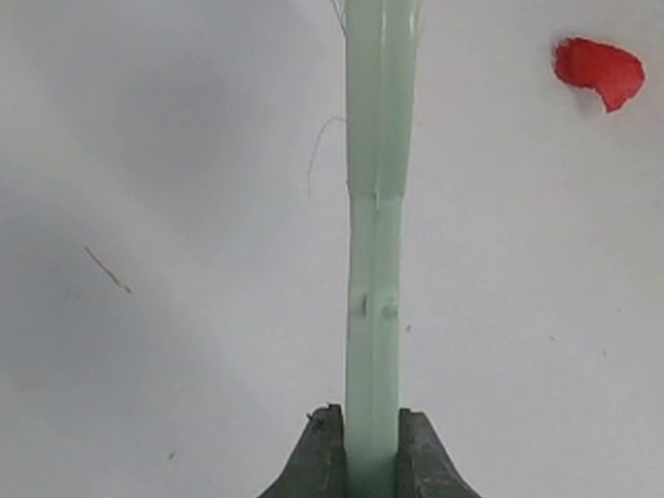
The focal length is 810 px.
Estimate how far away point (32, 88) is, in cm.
31.7
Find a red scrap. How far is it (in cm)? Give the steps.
Pixel: (608, 69)
Edges: (560, 44), (635, 93)
Span in pixels = sqrt((635 - 560)^2 + (93 - 44)^2) = 90 px
Physical span ≈ 3.3 cm
Depth = focal length * physical span / span in pixels = 810 * 3.3 / 90 = 29.7 cm
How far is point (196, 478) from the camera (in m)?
0.34
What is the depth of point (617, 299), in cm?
31.3
